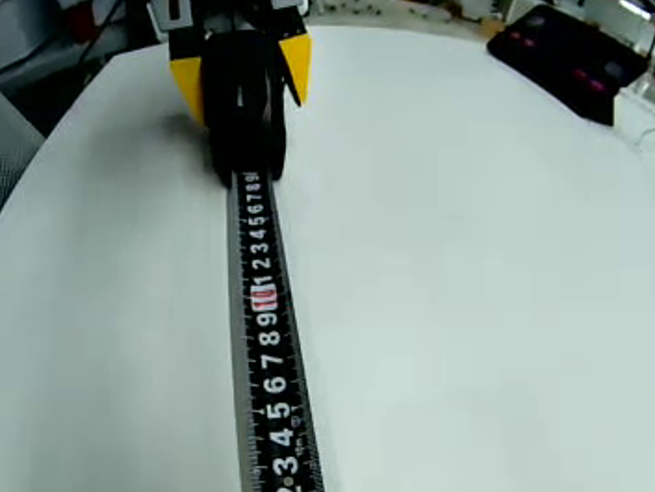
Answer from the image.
Point (67, 214) vs the blade at pixel (269, 357): is the first one nearer the camera?

no

If I'm looking through this camera, how far away is point (281, 390) (cm)? Tell me briefly.

The picture puts point (281, 390) at a depth of 13.6cm.

Between point (464, 470) and the blade at pixel (269, 357), how far is it (cm)? Answer in a sentence.

A string stretched from the blade at pixel (269, 357) to point (464, 470) would measure 8.8cm.

In terms of depth, which comes first from the camera: point (464, 470) or point (93, 216)? Answer in a sentence.

Looking at point (464, 470) and point (93, 216), what sits nearer the lens is point (464, 470).

Say whether point (156, 175) sits closer to the lens than point (160, 411) does.

no

What's the camera depth reading for point (21, 433) (cm)? Tell me briefly.

The depth at point (21, 433) is 11.7cm.

